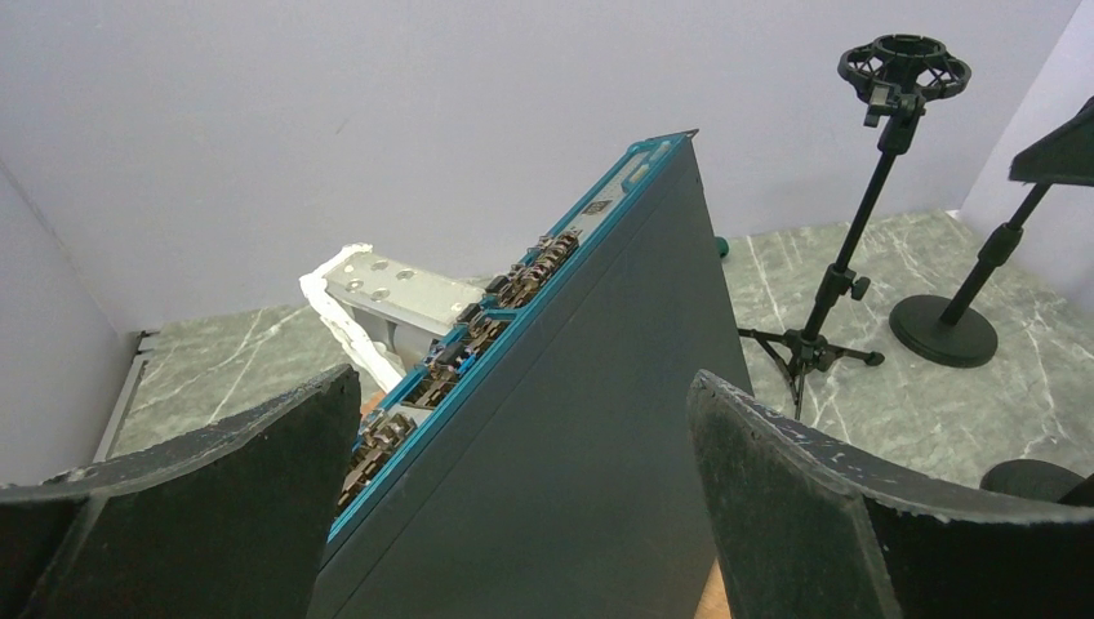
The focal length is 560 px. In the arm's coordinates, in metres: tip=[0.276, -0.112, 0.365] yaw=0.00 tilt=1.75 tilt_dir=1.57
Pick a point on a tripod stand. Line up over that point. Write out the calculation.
Tripod stand: at (883, 67)
Where the gripper would land: (527, 599)
Offset right in the picture ≈ 0.269 m
Offset up in the picture ≈ 0.355 m
Picture right, in the arm's axes = (cos(yaw), sin(yaw)) = (cos(0.00), sin(0.00)) = (1.000, 0.000)
Picture up, in the arm's axes = (-sin(yaw), cos(yaw)) = (0.000, 1.000)
Move = offset right · picture right + offset up · picture up = 0.269 · (1.000, 0.000) + 0.355 · (0.000, 1.000) = (0.269, 0.355) m
Goal = tip + move = (0.276, -0.112) + (0.269, 0.355) = (0.545, 0.243) m
Length of the move = √(0.269² + 0.355²) = 0.445 m
Lined up before moving (within 0.02 m)? 0.445 ≥ 0.02, so no
